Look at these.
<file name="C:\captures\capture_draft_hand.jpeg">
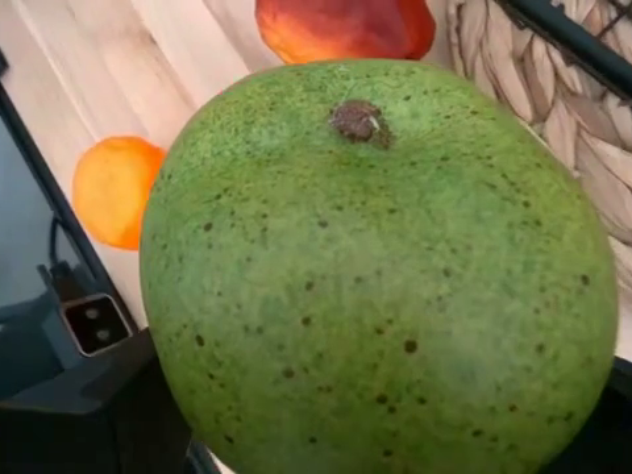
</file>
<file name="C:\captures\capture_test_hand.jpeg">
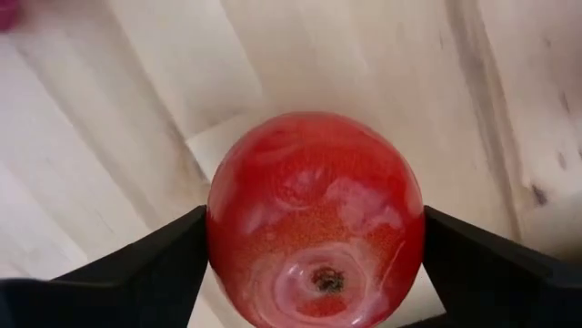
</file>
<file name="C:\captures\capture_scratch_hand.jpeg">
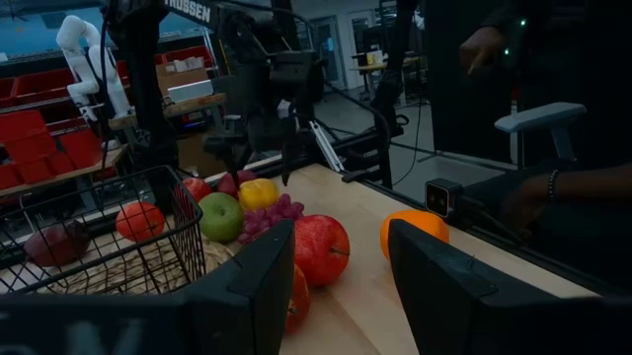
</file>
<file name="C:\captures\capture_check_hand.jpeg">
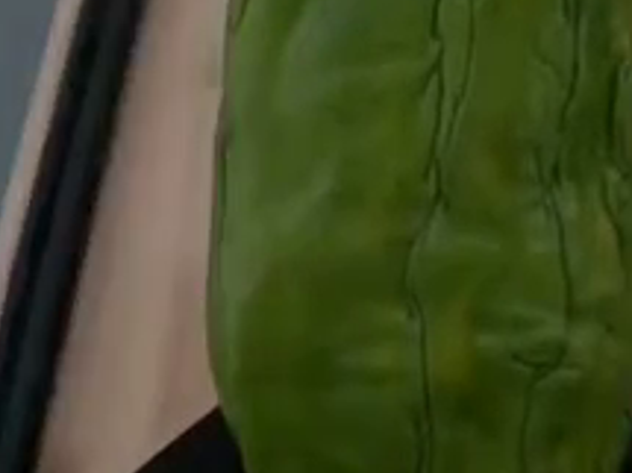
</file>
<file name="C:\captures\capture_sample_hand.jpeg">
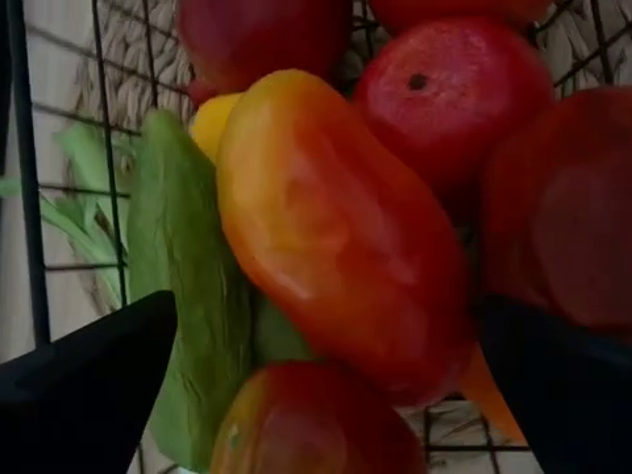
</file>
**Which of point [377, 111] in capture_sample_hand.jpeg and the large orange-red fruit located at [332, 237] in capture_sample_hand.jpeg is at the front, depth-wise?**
the large orange-red fruit located at [332, 237] in capture_sample_hand.jpeg

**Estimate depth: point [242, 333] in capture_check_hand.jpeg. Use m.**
0.076 m

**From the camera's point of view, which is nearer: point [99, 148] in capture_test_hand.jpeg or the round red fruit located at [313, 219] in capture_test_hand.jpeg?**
the round red fruit located at [313, 219] in capture_test_hand.jpeg

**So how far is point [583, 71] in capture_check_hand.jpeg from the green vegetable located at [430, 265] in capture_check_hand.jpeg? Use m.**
0.019 m

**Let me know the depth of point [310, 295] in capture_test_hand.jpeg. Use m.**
0.080 m

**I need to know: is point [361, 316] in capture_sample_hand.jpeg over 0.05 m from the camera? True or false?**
true

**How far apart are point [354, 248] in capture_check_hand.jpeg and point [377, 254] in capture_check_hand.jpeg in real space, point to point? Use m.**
0.002 m

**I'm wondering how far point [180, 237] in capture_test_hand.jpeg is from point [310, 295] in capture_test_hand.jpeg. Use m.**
0.039 m

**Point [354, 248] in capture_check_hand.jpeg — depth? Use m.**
0.073 m

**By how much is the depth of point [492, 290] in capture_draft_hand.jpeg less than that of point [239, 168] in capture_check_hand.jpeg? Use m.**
0.025 m

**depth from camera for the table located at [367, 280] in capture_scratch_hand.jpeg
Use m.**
0.388 m

